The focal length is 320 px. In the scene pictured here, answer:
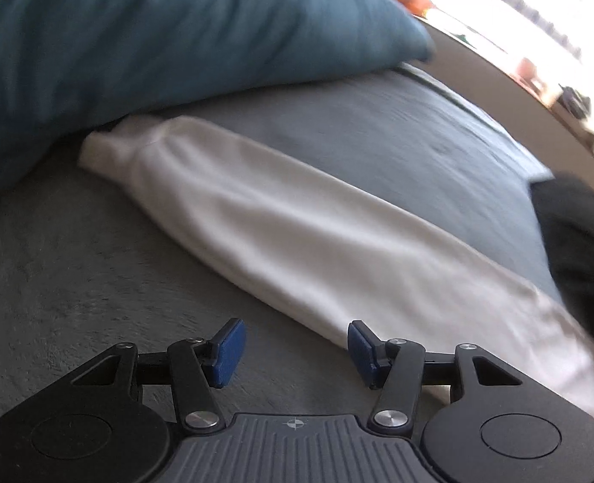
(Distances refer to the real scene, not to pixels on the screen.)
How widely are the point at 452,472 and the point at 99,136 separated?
278mm

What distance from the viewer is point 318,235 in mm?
233

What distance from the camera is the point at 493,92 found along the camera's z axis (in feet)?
3.904

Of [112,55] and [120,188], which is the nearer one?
[112,55]

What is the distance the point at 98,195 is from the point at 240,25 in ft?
0.628

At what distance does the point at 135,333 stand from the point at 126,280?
0.114 ft

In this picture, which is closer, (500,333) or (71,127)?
(71,127)

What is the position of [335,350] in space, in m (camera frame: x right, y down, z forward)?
(0.024, 0.067, 0.189)

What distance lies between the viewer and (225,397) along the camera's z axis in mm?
152

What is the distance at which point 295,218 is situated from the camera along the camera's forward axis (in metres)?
0.230

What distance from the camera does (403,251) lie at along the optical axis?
25.9cm

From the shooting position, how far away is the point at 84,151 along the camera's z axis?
20.5 centimetres

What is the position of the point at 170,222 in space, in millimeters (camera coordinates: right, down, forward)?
(-83, -13, 201)

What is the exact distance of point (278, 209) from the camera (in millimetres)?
230

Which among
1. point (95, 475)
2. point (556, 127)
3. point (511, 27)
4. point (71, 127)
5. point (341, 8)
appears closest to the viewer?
point (95, 475)

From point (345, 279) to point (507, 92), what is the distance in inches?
60.20

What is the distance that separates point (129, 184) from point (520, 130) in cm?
164.9

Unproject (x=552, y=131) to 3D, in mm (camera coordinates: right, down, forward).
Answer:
(1248, -553, 1129)

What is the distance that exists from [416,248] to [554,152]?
1.552 metres

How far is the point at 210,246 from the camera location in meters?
0.195

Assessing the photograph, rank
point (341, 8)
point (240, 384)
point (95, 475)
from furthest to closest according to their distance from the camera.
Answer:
1. point (341, 8)
2. point (240, 384)
3. point (95, 475)

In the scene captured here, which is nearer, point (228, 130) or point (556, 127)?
point (228, 130)

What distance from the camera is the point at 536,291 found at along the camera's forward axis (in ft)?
0.920
